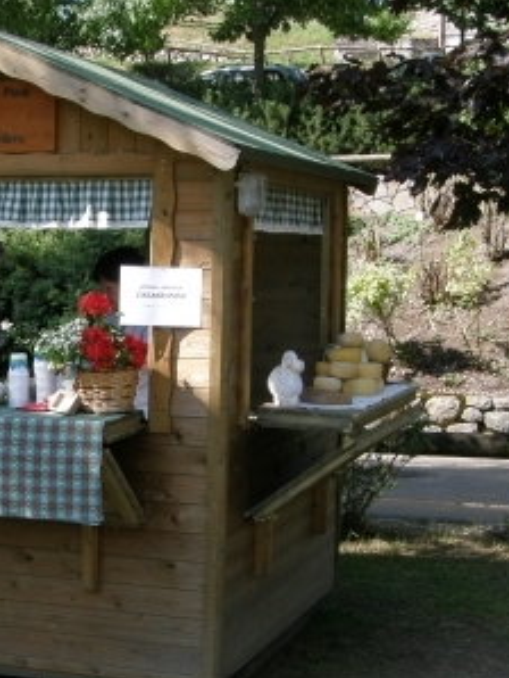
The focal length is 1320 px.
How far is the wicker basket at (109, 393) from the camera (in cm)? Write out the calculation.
Opposite edges: (75, 388), (138, 384)
True span ≈ 25.4 cm
Apparent span = sqrt((138 - 75)^2 + (388 - 384)^2) = 63 px
Depth = focal length * true span / apparent span = 1320 * 25.4 / 63 = 532.2 cm
